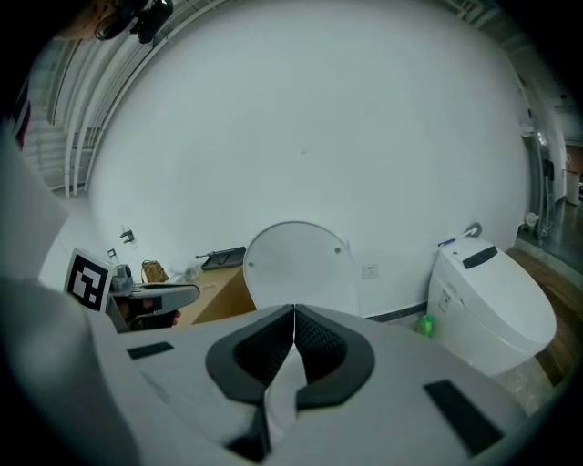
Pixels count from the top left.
the spot at pixel 414,260 further from lens than the lid at 301,268
yes
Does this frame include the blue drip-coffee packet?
no
Which one is deeper in the image, the spot at pixel 256,248 or the spot at pixel 169,258?
the spot at pixel 169,258
